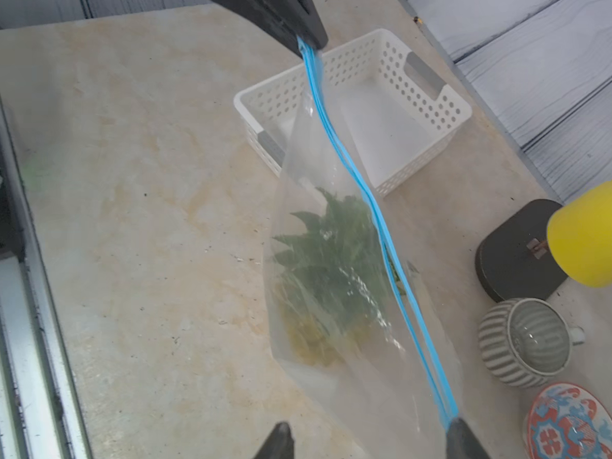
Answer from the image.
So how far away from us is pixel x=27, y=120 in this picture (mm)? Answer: Somewhere near 527 millimetres.
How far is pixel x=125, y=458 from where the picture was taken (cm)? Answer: It's about 38 centimetres away.
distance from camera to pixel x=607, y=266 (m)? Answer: About 0.26 metres from the camera.
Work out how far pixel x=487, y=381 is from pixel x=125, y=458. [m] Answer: They're about 0.40 metres apart.
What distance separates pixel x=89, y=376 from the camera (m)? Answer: Close to 0.41 metres.
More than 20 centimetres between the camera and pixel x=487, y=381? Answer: yes
